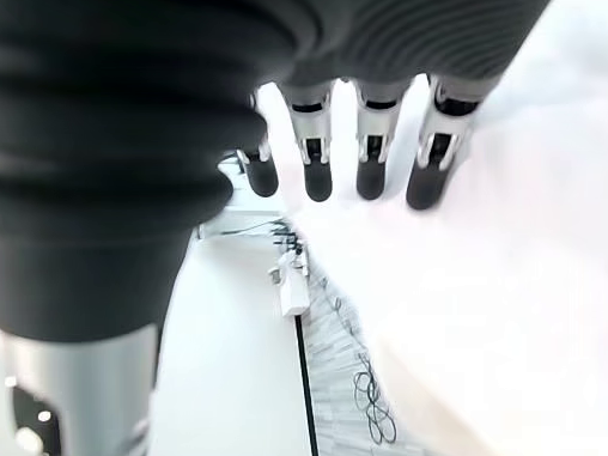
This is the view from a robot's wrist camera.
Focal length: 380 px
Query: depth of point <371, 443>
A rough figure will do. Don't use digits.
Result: one hundred thirty-three centimetres
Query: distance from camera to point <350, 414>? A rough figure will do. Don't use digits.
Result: one hundred fifty-one centimetres
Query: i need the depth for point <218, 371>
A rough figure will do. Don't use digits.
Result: one hundred ninety-one centimetres
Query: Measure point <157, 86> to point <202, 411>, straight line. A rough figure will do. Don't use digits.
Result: two hundred six centimetres
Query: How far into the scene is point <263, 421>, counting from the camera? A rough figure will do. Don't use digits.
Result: one hundred ninety centimetres
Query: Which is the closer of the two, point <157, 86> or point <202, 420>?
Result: point <157, 86>
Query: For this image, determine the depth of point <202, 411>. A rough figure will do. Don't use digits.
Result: one hundred eighty-two centimetres
